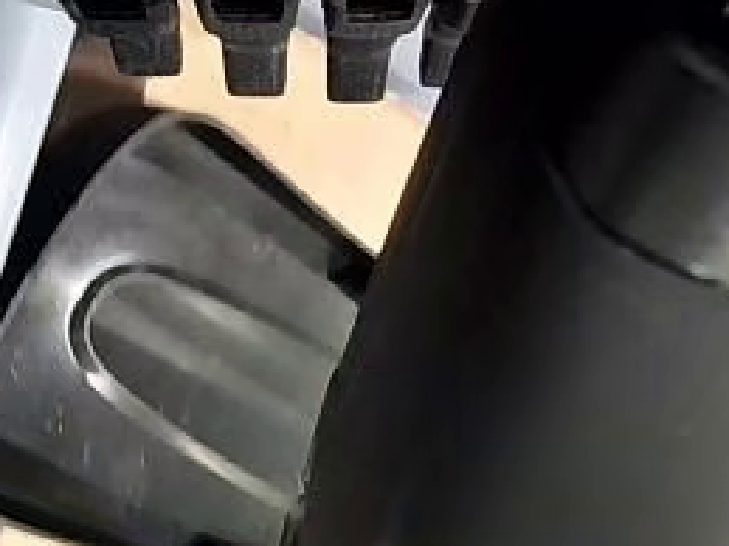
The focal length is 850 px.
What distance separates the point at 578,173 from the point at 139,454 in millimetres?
269

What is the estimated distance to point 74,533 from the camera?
288mm

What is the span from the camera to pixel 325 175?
363 mm

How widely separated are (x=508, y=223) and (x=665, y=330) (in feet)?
0.040

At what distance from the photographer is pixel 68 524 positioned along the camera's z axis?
28.5 centimetres

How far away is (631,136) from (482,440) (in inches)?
1.05

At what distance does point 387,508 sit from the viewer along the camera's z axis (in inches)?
2.97

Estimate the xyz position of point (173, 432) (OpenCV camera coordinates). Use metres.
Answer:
(-0.069, 0.055, 0.309)

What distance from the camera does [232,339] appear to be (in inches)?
12.64

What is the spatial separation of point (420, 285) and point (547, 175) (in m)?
0.016

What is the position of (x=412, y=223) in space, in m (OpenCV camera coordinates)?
(0.004, -0.004, 0.071)

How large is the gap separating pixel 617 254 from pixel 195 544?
303mm

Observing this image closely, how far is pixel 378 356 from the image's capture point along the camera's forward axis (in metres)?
0.075

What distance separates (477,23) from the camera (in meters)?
0.065

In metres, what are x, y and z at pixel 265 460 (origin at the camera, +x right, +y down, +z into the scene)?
(-0.041, 0.073, 0.349)

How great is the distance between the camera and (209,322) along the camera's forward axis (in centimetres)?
31.1

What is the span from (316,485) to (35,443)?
0.208m

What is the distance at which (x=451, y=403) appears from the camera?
0.068 metres
